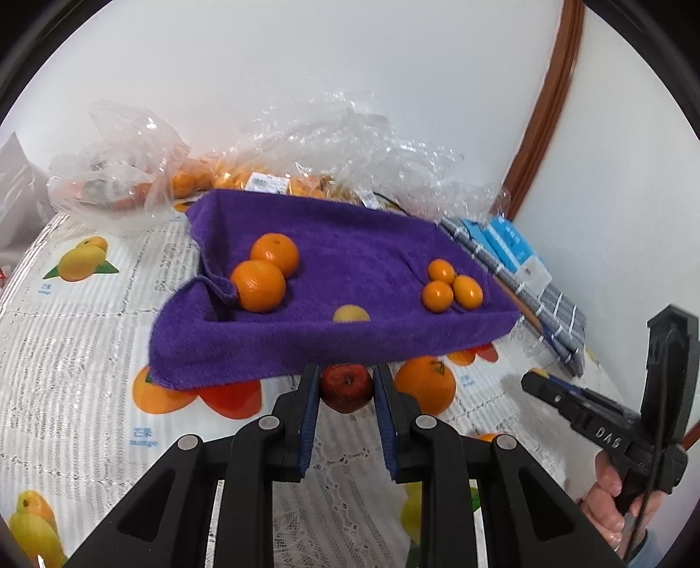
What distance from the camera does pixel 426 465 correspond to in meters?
0.06

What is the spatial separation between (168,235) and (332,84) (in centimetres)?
36.0

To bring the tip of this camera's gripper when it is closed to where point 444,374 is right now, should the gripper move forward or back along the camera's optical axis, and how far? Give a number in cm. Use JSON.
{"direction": "forward", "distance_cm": 3.0}

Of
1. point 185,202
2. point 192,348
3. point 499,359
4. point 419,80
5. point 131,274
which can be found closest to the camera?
point 192,348

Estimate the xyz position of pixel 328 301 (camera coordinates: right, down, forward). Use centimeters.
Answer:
(-1.4, -0.1, 22.7)

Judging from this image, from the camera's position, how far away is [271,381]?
15.9cm

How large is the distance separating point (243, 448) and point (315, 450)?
84mm

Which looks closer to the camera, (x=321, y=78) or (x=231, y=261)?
(x=231, y=261)

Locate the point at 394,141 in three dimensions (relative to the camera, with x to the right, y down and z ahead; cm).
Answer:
(9.3, -30.2, 43.2)

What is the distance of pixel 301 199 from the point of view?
0.30 m

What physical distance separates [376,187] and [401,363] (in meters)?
0.31

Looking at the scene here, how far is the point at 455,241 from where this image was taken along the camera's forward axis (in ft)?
1.27

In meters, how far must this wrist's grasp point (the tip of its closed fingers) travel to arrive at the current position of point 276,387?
0.05

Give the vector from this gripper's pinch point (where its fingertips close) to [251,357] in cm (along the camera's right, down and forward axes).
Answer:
(-5.3, -0.4, 1.4)

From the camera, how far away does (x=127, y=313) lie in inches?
5.88

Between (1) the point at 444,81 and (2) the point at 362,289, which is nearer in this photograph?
(2) the point at 362,289

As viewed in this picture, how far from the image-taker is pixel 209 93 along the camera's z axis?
282mm

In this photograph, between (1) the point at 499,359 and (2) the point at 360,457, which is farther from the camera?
(1) the point at 499,359

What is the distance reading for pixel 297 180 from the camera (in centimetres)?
35.2

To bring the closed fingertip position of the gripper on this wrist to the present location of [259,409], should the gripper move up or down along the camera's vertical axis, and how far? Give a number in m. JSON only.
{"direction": "down", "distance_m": 0.027}

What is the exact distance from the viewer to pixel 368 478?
12.9 cm

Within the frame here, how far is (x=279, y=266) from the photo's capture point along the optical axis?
210 millimetres

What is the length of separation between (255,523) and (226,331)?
0.348 feet

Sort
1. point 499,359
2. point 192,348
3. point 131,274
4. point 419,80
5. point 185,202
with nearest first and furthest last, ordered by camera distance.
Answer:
point 192,348 → point 131,274 → point 499,359 → point 185,202 → point 419,80

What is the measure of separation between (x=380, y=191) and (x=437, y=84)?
0.953ft

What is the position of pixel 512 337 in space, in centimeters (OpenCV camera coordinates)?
(21.3, 4.4, 29.5)

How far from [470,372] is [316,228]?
238 millimetres
